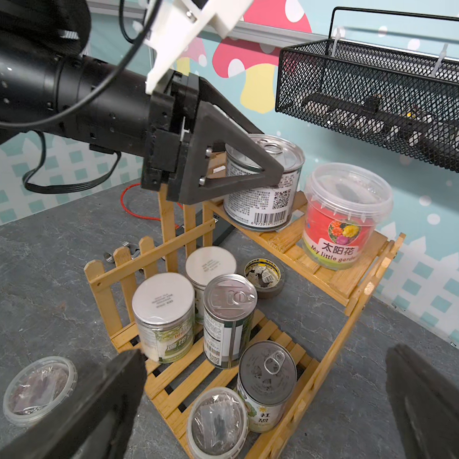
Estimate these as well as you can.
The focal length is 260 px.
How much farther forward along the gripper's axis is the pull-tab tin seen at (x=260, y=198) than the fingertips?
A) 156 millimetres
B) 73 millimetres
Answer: A) 156 millimetres
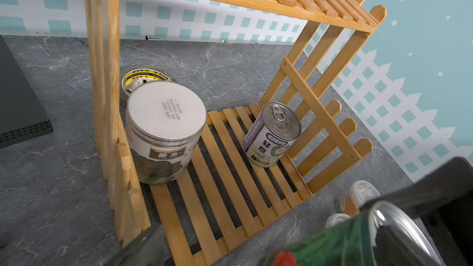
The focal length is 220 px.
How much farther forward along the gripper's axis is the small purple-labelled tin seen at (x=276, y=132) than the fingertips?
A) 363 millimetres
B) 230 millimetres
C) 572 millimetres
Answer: B) 230 millimetres
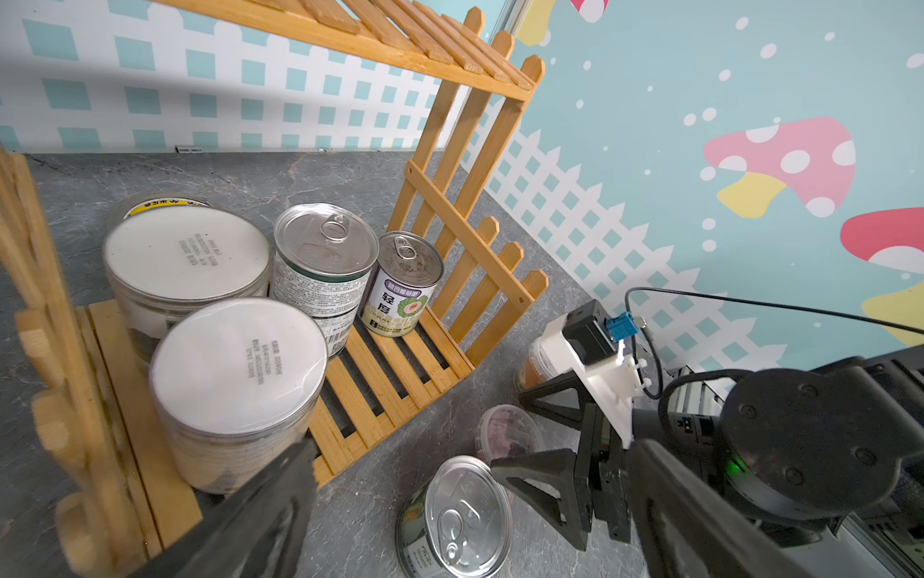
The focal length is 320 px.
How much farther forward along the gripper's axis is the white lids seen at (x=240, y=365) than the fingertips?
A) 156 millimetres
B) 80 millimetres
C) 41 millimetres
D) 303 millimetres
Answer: B) 80 millimetres
